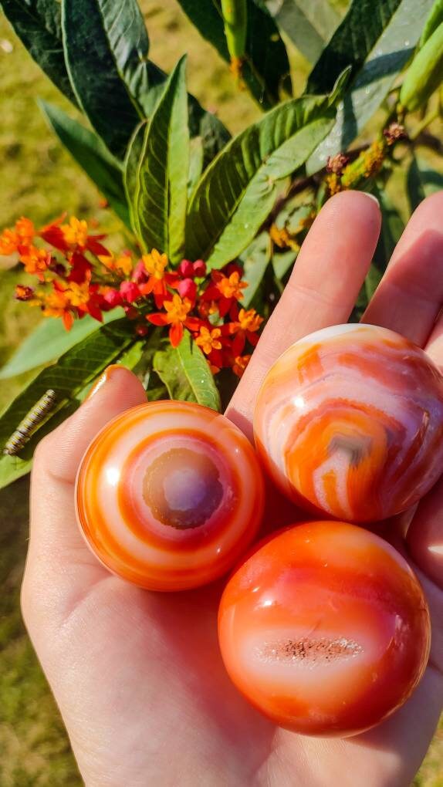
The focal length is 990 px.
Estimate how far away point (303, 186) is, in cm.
31.1
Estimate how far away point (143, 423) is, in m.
0.225
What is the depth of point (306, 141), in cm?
25.1
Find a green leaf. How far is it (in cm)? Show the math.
Pixel: (164, 172)
Edge pixels: (158, 249), (182, 57)
Size in pixels = sqrt((182 - 158)**2 + (249 - 57)**2) = 193 px
Real size ~ 5.1 cm
Distance from the camera = focal length * real size / size in pixels = 990 * 5.1 / 193 = 26.2 cm
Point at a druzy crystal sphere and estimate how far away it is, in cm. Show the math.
Pixel: (324, 629)
Edge pixels: (286, 529), (363, 730)
Size in pixels = sqrt((363 - 286)**2 + (730 - 529)**2) = 215 px
Real size ~ 4.5 cm
Distance from the camera = focal length * real size / size in pixels = 990 * 4.5 / 215 = 20.7 cm
